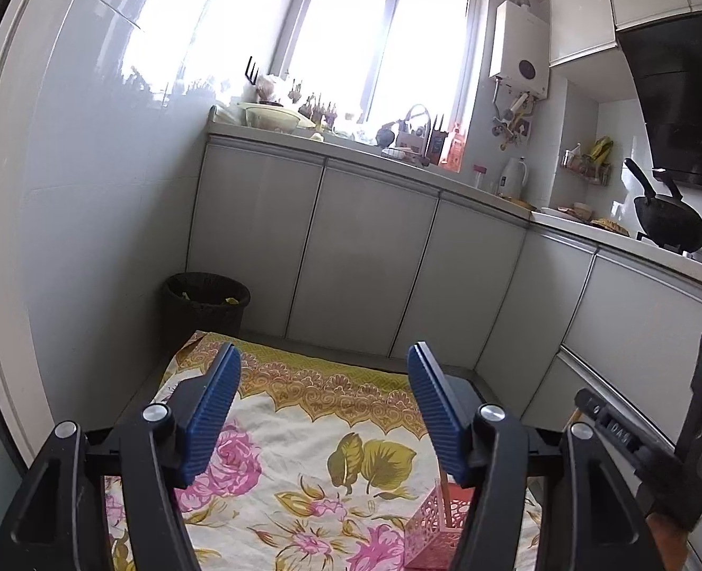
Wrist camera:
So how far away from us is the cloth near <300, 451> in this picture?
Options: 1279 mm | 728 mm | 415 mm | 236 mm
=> 415 mm
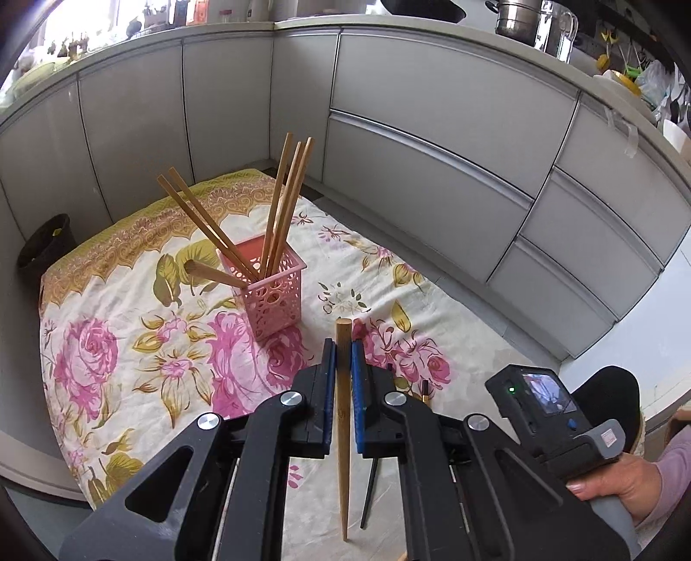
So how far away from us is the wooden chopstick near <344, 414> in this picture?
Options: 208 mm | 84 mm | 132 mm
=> 132 mm
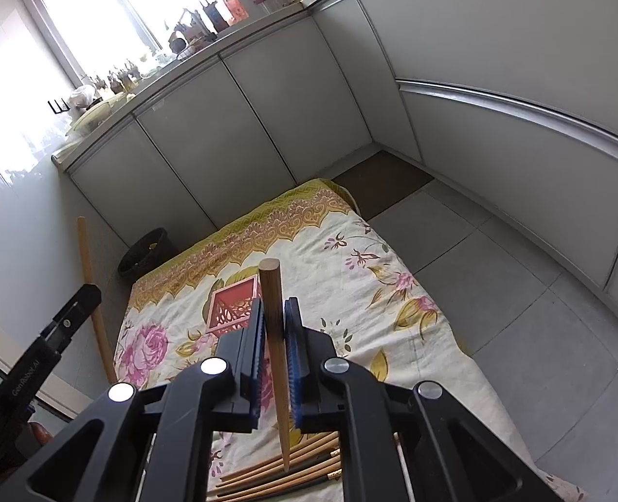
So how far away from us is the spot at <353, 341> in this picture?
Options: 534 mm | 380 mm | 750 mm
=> 380 mm
